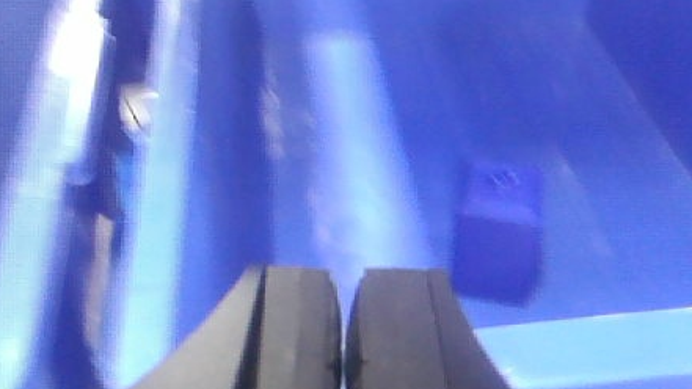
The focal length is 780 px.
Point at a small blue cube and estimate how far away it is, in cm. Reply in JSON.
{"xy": [496, 229], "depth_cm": 41.2}
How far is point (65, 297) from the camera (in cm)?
30.6
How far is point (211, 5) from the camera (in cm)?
45.1
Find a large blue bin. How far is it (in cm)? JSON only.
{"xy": [553, 0], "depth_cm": 66.8}
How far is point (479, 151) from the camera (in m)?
0.559
